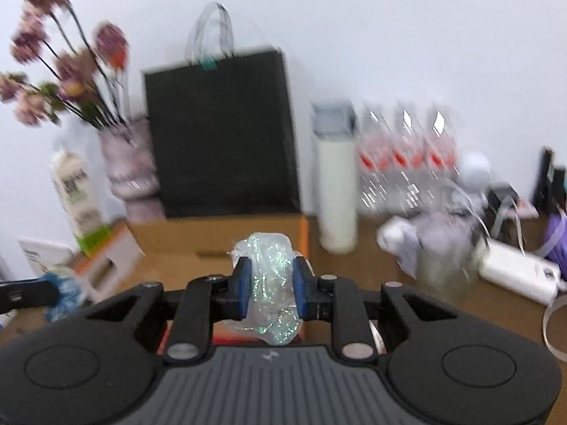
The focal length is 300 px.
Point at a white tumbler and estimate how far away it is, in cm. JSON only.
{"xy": [336, 181], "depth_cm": 41.9}
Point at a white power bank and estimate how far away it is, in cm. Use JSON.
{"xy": [518, 273], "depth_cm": 29.5}
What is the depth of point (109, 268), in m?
0.428
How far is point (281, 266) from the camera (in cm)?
13.7
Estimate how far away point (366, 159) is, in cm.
49.3
